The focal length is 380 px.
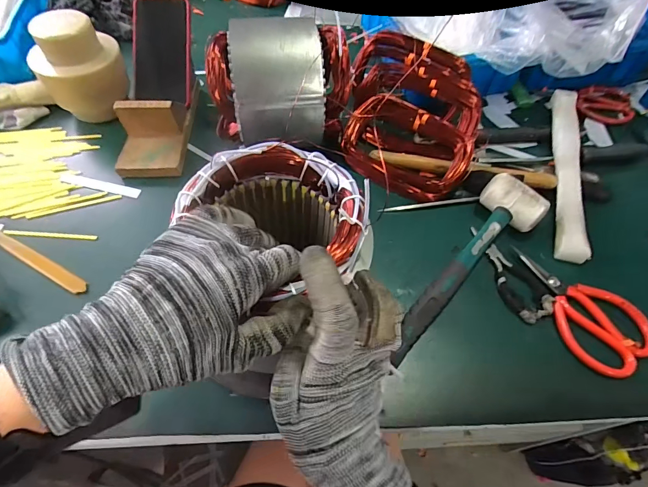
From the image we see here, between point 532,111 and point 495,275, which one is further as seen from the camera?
point 532,111

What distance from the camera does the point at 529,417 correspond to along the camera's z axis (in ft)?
1.238

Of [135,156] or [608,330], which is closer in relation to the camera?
[608,330]

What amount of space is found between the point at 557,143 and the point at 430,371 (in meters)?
0.384

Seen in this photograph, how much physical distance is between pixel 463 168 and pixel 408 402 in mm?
298

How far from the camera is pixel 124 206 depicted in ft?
1.600

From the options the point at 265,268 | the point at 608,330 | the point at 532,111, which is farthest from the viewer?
the point at 532,111

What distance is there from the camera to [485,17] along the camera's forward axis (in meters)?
0.579

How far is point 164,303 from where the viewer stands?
191 mm

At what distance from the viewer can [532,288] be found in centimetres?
43.0

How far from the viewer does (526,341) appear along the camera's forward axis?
0.403 m

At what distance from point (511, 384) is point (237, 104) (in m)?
0.427

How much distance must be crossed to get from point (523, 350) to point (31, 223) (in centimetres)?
58.9

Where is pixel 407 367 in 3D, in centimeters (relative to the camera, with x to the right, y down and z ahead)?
(8.5, 12.5, 38.3)

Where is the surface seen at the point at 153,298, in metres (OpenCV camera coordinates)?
(-0.087, 0.028, 0.192)

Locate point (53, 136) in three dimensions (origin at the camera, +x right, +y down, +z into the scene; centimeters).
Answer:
(-39.1, -15.4, 54.5)

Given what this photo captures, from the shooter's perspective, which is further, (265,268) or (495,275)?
(495,275)

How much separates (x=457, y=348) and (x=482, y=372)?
33 mm

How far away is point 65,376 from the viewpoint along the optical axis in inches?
6.63

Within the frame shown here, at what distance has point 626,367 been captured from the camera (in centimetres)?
38.3

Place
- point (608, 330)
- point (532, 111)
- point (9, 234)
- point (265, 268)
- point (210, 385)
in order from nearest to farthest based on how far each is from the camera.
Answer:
1. point (265, 268)
2. point (210, 385)
3. point (608, 330)
4. point (9, 234)
5. point (532, 111)

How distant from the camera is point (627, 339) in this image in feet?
1.293

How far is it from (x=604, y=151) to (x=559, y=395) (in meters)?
0.368
